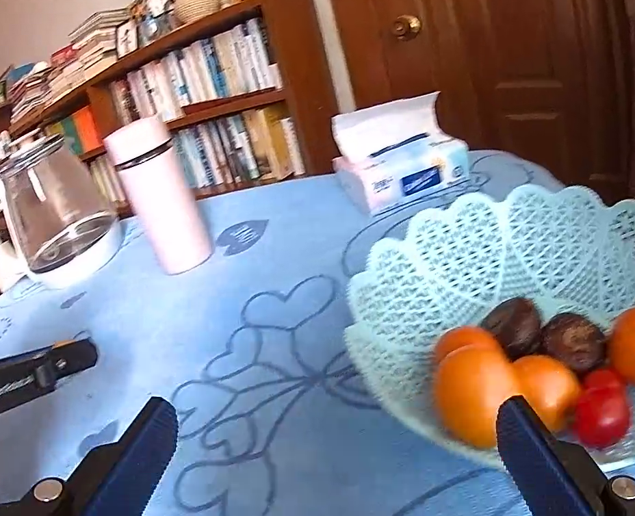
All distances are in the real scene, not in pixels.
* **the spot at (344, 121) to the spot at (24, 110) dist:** 73 inches
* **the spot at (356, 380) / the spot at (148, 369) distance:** 7 inches
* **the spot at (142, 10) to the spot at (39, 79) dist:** 28 inches
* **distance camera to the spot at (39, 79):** 56 inches
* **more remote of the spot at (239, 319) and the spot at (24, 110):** the spot at (24, 110)
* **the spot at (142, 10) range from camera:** 44 inches
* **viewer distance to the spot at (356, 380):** 9 inches
